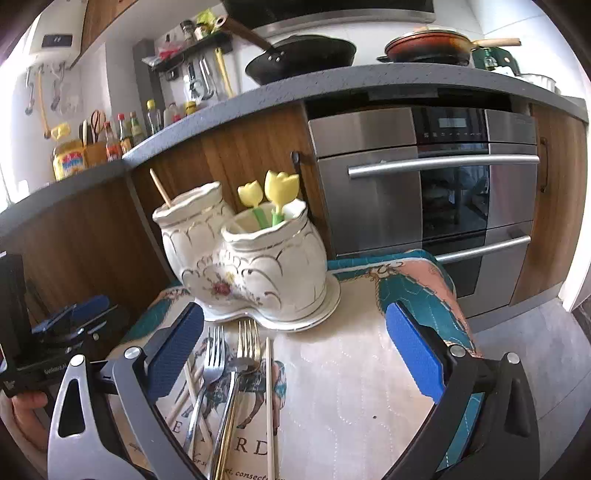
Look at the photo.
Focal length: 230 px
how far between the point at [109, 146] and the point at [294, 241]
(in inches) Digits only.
35.9
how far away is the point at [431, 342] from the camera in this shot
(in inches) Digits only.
2.7
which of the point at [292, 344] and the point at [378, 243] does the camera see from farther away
point at [378, 243]
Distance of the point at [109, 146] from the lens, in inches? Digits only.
24.0
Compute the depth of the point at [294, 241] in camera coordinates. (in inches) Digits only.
7.1
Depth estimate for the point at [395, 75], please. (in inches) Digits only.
11.0
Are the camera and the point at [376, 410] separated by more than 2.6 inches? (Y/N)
Y.
